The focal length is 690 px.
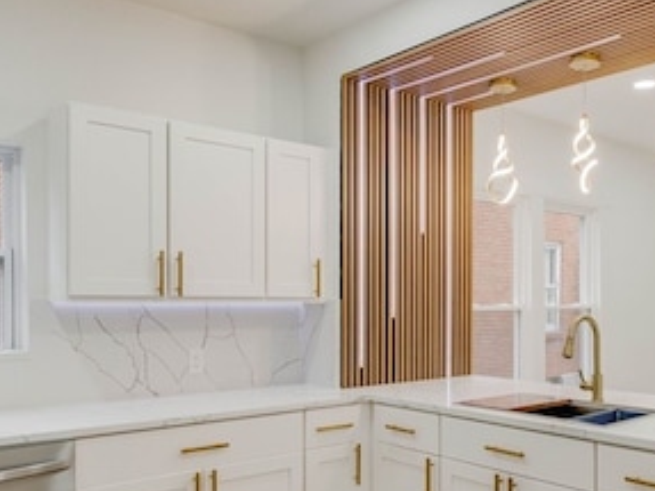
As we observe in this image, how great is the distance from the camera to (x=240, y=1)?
11.6 feet

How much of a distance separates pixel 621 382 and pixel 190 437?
4.45 m

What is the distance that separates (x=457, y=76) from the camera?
3.66 metres

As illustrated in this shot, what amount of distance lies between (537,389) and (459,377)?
731 mm

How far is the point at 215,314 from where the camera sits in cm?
369

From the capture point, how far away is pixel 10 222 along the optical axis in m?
3.34

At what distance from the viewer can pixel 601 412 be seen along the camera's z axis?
270 cm

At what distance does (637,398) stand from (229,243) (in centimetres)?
204

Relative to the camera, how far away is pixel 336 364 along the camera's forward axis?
3.66m

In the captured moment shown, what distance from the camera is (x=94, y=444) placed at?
2.65 metres

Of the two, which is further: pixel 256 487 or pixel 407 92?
pixel 407 92

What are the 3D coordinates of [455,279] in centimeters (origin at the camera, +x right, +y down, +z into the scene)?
(78, 21, 407)

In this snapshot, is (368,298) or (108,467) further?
(368,298)

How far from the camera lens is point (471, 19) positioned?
2981 mm

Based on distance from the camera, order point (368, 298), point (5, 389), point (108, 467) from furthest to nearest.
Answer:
point (368, 298), point (5, 389), point (108, 467)

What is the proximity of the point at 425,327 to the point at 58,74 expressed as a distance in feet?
7.21

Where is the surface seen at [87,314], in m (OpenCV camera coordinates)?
(-1.07, 0.33, 3.35)

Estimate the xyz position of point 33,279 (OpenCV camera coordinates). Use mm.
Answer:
(-1253, 166, 3239)

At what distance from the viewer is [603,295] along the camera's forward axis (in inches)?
227

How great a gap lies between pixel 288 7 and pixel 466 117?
1.27m

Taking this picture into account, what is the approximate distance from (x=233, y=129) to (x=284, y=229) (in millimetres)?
668

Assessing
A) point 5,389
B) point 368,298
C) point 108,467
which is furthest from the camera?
point 368,298

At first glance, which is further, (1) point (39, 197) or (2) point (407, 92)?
(2) point (407, 92)
